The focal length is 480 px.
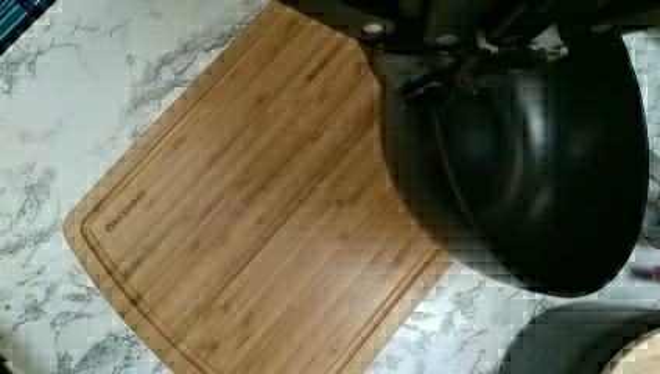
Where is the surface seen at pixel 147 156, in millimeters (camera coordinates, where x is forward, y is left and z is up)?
(456, 180, 24)

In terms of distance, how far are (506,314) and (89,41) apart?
0.495 m

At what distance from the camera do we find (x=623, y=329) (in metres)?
0.288

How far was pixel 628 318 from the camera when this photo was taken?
29.8cm

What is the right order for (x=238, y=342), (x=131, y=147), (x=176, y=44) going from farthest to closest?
(x=176, y=44) > (x=131, y=147) > (x=238, y=342)

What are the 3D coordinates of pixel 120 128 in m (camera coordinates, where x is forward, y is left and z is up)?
(0.484, 0.218, 0.054)

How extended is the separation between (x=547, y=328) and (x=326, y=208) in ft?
0.694

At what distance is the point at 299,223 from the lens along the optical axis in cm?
44.0

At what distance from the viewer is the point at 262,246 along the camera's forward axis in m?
0.437

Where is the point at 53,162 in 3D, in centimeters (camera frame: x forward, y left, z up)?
(48.2, 28.3, 1.9)

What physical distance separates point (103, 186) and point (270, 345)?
0.703 ft

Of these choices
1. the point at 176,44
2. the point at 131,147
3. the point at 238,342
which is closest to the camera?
the point at 238,342

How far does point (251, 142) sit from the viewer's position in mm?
456

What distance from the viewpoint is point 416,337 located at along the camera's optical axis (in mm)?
427

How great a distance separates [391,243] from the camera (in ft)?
1.427

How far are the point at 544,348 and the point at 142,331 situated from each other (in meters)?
0.335

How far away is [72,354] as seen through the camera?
44.3 cm

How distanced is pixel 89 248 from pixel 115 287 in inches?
1.75

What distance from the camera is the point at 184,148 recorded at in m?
0.456

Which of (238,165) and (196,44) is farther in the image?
(196,44)

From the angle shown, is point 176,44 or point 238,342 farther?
point 176,44

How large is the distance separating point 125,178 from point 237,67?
150 mm

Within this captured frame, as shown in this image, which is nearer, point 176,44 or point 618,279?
point 618,279
